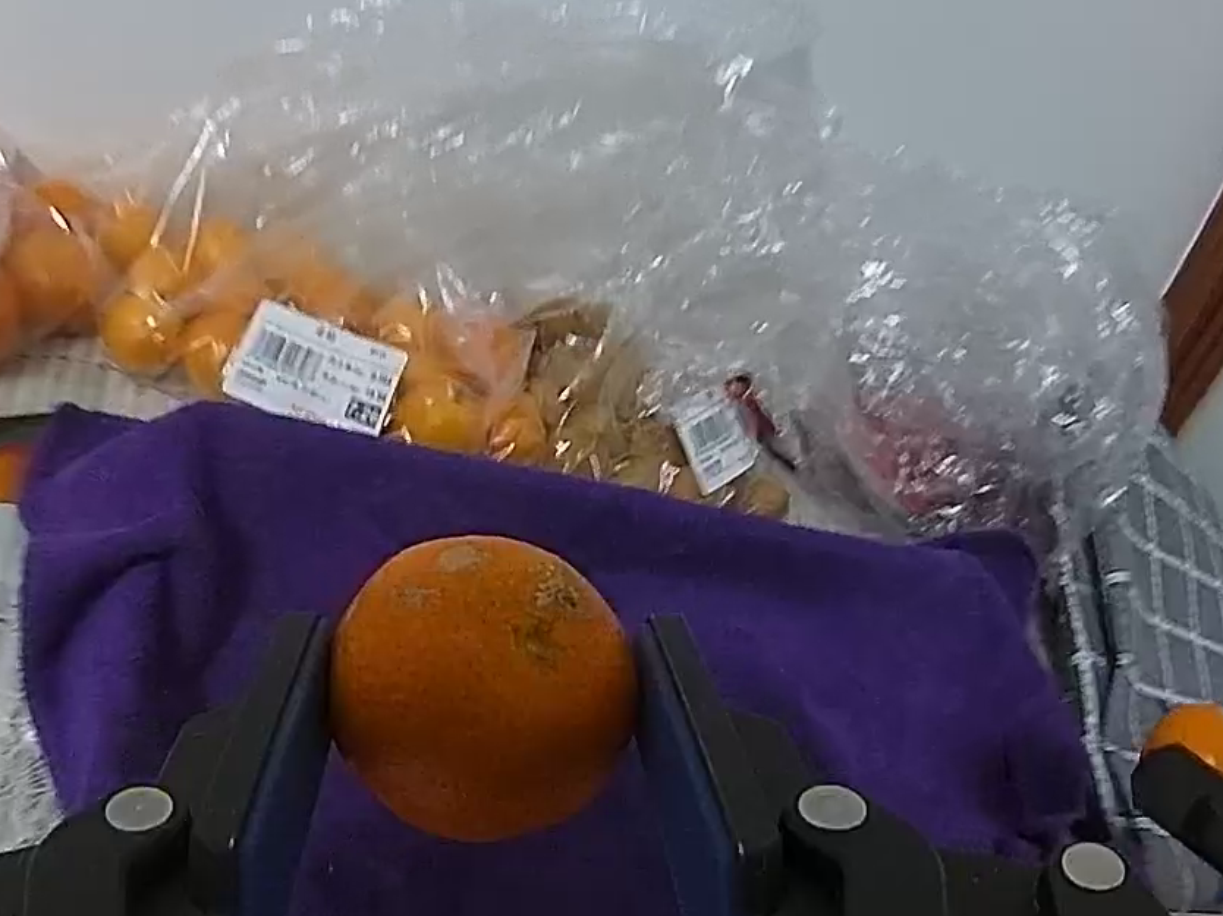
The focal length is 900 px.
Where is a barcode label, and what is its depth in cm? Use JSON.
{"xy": [296, 365], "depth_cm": 30.8}
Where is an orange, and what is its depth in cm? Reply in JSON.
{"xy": [484, 676], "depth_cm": 10.2}
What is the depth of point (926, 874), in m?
0.064
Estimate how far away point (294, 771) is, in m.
0.090
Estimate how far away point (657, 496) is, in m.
0.305
